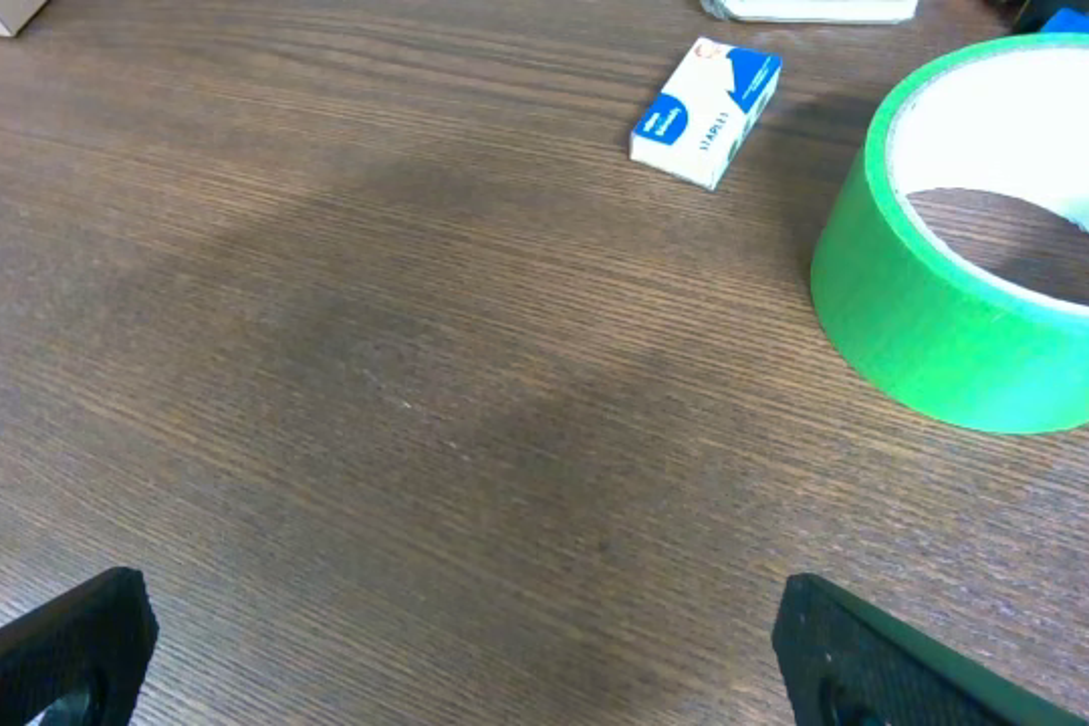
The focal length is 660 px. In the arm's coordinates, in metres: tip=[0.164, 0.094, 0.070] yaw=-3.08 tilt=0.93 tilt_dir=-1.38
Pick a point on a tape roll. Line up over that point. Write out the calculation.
Tape roll: pixel (989, 353)
Going straight down, the gripper lands at: (523, 647)
Offset right in the picture ≈ 0.112 m
Offset up in the picture ≈ 0.058 m
Picture right, in the arm's axes = (cos(yaw), sin(yaw)) = (cos(-3.08), sin(-3.08)) = (-0.998, -0.062)
Picture up, in the arm's axes = (-sin(yaw), cos(yaw)) = (0.062, -0.998)
Move = offset right × picture right + offset up × picture up = 0.112 × (-0.998, -0.062) + 0.058 × (0.062, -0.998) = (-0.108, -0.065) m
New position = tip + move = (0.164, 0.094) + (-0.108, -0.065) = (0.056, 0.029) m
Distance to move = √((-0.108)² + (-0.065)²) = 0.126 m
Already lined up (within 0.02 m)? 0.126 ≥ 0.02, so no
